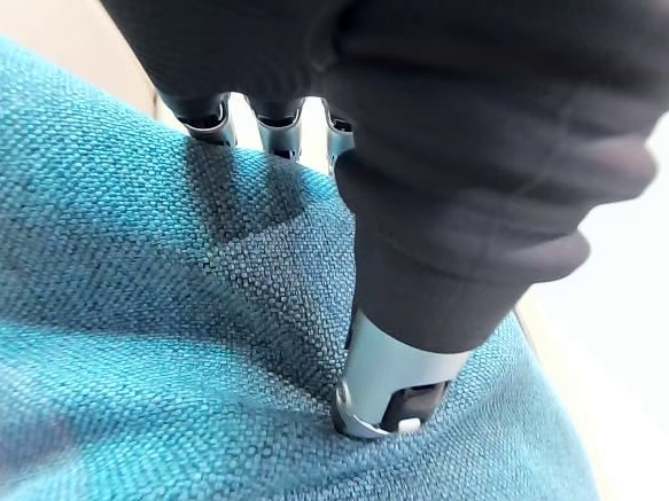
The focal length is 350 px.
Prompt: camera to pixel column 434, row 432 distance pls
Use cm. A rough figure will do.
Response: Approx. 10 cm.

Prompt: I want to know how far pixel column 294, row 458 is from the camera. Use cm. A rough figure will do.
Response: Approx. 9 cm.

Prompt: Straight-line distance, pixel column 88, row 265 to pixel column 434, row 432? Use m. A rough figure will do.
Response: Approx. 0.11 m.

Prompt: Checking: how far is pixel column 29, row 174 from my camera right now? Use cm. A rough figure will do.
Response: Approx. 10 cm.

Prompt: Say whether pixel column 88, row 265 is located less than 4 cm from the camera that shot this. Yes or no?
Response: No.

